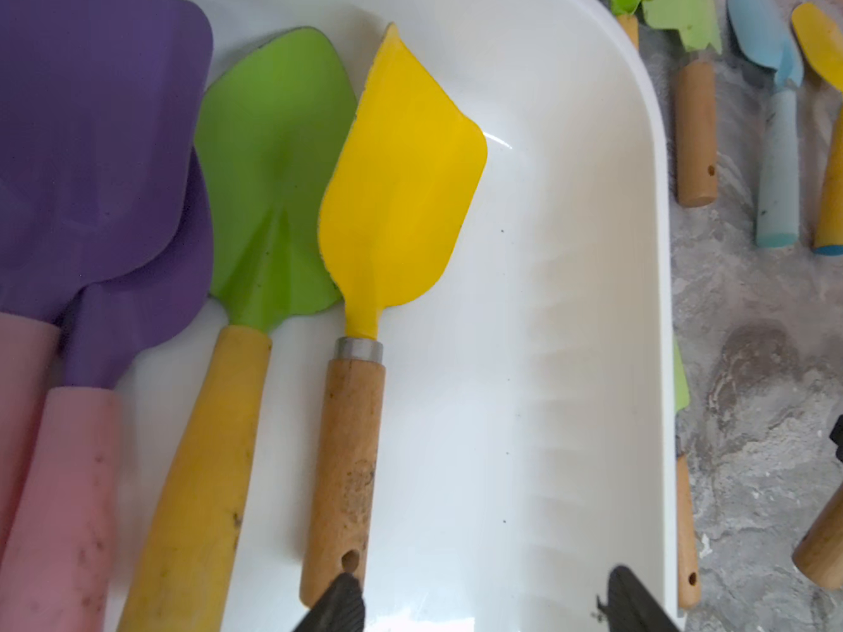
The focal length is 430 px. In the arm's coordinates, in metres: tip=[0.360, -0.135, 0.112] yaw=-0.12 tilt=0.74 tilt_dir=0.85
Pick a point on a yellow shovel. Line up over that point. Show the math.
Yellow shovel: pixel (401, 183)
Where the gripper would land: (386, 504)
Offset right in the picture ~ -0.003 m
Offset up in the picture ~ 0.116 m
Picture right, in the arm's axes = (cos(yaw), sin(yaw)) = (cos(-0.12), sin(-0.12)) = (0.993, -0.120)
Picture up, in the arm's axes = (-sin(yaw), cos(yaw)) = (0.120, 0.993)
Move = offset right * picture right + offset up * picture up = -0.003 * (0.993, -0.120) + 0.116 * (0.120, 0.993) = (0.011, 0.116) m
Target = tip + move = (0.360, -0.135) + (0.011, 0.116) = (0.371, -0.019) m
Length of the move = sqrt(0.011**2 + 0.116**2) = 0.117 m
Lined up before the move (within 0.02 m)? 0.117 >= 0.02, so no
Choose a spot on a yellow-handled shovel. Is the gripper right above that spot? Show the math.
Yellow-handled shovel: pixel (276, 177)
Where the gripper would land: (386, 504)
Offset right in the picture ~ -0.046 m
Offset up in the picture ~ 0.117 m
Picture right, in the arm's axes = (cos(yaw), sin(yaw)) = (cos(-0.12), sin(-0.12)) = (0.993, -0.120)
Picture up, in the arm's axes = (-sin(yaw), cos(yaw)) = (0.120, 0.993)
Move = offset right * picture right + offset up * picture up = -0.046 * (0.993, -0.120) + 0.117 * (0.120, 0.993) = (-0.032, 0.122) m
Target = tip + move = (0.360, -0.135) + (-0.032, 0.122) = (0.328, -0.013) m
Length of the move = sqrt((-0.032)**2 + 0.122**2) = 0.126 m
Lined up (within 0.02 m)? 0.126 >= 0.02, so no
